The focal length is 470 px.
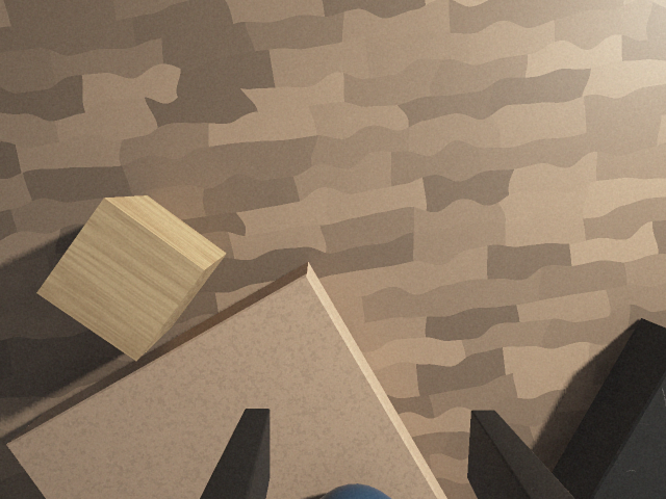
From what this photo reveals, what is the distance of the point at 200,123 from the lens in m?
0.193

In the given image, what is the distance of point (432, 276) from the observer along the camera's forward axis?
20.4 centimetres

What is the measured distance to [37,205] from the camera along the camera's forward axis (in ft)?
0.639

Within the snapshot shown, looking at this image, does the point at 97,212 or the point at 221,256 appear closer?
the point at 97,212

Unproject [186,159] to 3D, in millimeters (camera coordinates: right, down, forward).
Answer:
(-60, -37, 194)

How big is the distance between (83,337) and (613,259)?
232 mm

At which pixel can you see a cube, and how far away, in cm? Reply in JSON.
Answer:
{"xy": [131, 272], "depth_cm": 15.9}

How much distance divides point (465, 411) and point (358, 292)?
0.242ft

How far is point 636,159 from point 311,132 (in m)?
0.138

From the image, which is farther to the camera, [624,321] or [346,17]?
[624,321]

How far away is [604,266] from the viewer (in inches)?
8.13

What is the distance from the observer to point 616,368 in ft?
0.687

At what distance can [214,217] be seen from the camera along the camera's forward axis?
198 millimetres

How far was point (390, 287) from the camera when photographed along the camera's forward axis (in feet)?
0.671

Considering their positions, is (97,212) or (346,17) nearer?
(97,212)

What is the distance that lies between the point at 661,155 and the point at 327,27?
151 millimetres

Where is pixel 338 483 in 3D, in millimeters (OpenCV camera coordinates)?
(2, 92, 185)

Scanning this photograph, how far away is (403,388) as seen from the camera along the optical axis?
0.211 m
